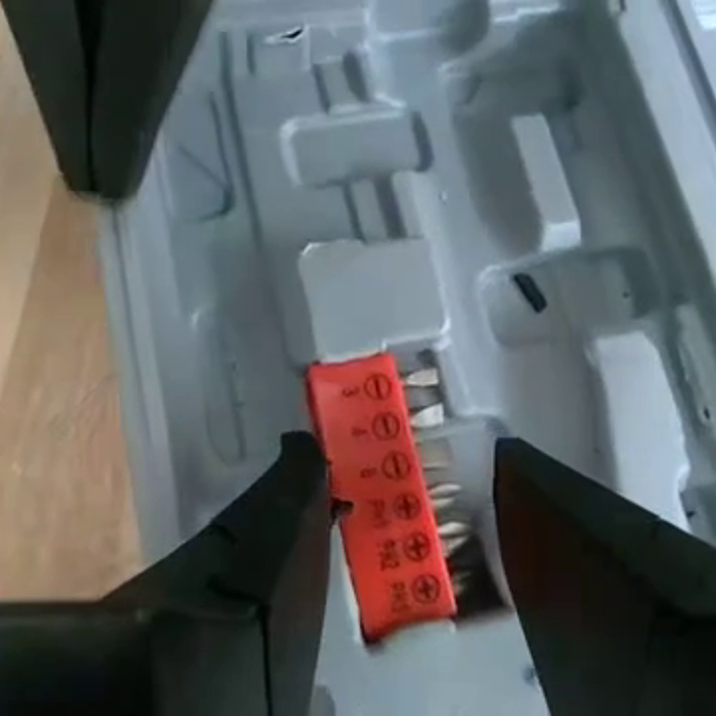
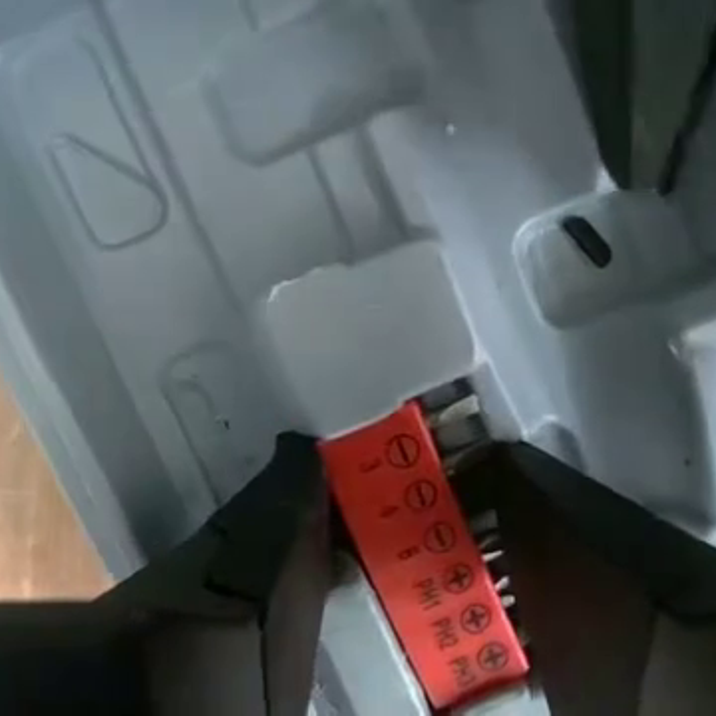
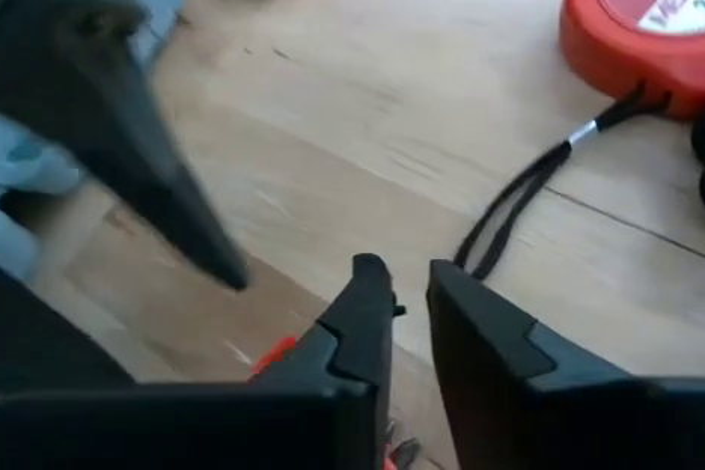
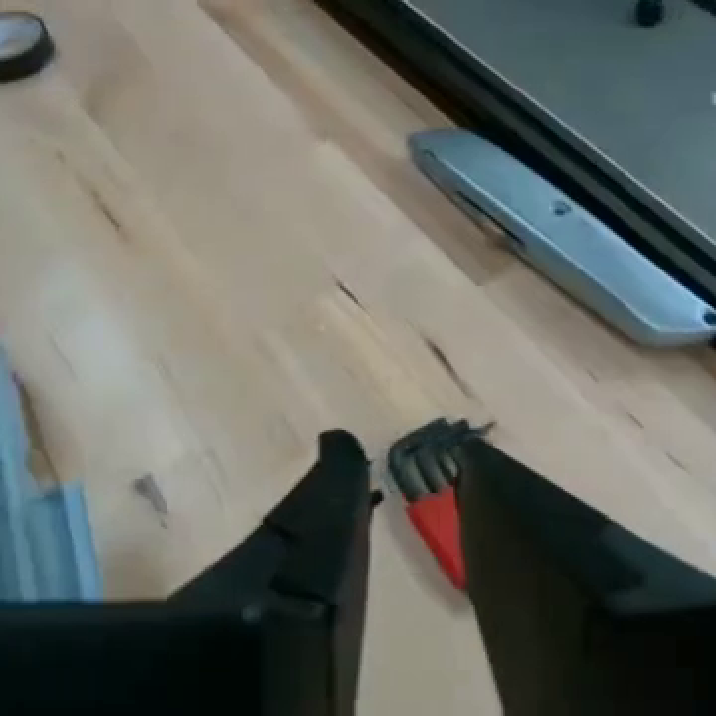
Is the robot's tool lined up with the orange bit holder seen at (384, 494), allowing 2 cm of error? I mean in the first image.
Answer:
yes
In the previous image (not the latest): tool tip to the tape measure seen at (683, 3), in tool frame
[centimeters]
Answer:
right by 7.7 cm, up by 5.9 cm, forward by 5.0 cm
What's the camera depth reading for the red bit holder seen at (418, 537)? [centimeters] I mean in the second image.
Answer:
10.0 cm
